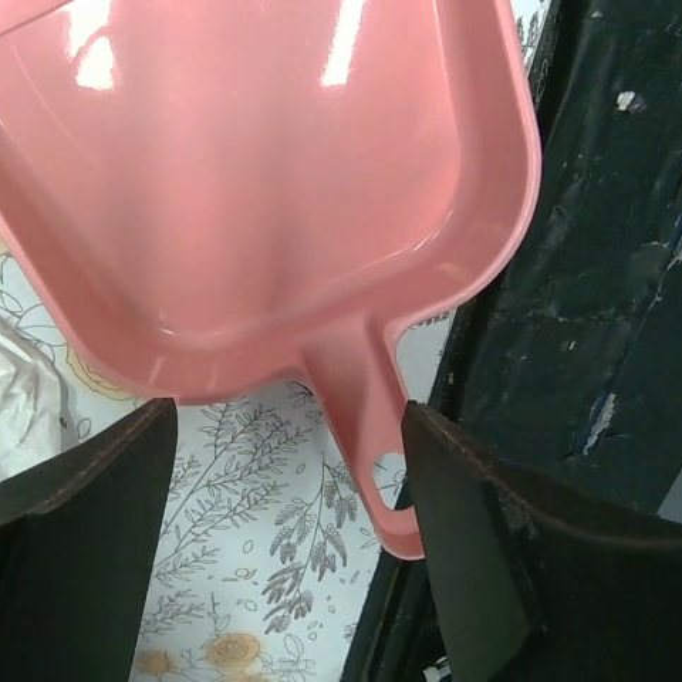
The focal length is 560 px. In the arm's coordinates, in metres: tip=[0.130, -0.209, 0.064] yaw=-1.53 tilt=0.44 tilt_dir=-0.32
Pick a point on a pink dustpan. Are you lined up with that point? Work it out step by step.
Pink dustpan: at (235, 191)
Going straight down, the gripper lands at: (279, 374)
Gap right in the image ≈ -0.009 m
Gap up in the image ≈ 0.049 m
Image right, in the arm's axes = (cos(yaw), sin(yaw)) = (cos(-1.53), sin(-1.53)) = (0.041, -0.999)
Image up, in the arm's axes = (-sin(yaw), cos(yaw)) = (0.999, 0.041)
Move = gap right * image right + gap up * image up = -0.009 * (0.041, -0.999) + 0.049 * (0.999, 0.041) = (0.049, 0.011) m
Target = tip + move = (0.130, -0.209) + (0.049, 0.011) = (0.179, -0.198) m
Distance to move = sqrt(0.049^2 + 0.011^2) = 0.050 m
Lined up (within 0.02 m)? 0.050 >= 0.02, so no
